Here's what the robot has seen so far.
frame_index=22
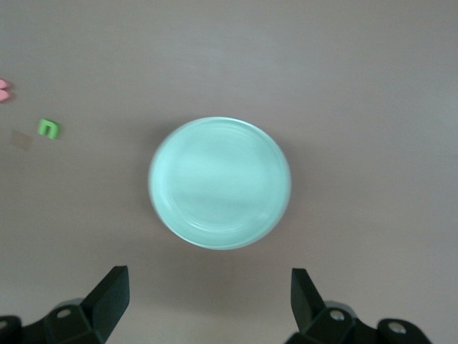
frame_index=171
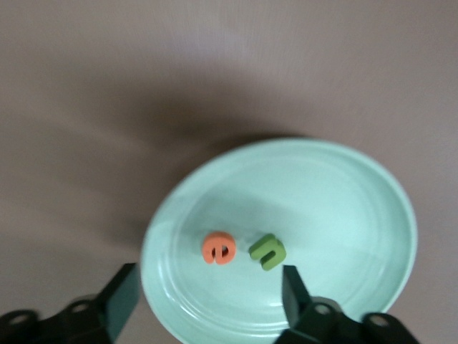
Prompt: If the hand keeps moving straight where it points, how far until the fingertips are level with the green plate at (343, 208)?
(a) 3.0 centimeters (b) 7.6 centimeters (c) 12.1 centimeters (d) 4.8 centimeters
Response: d

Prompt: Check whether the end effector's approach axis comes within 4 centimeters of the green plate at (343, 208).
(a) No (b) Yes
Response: a

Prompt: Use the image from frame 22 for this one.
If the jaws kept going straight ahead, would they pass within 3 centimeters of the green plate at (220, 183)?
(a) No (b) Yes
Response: b

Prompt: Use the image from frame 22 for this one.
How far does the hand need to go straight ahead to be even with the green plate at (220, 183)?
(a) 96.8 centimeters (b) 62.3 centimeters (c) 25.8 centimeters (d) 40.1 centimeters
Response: c

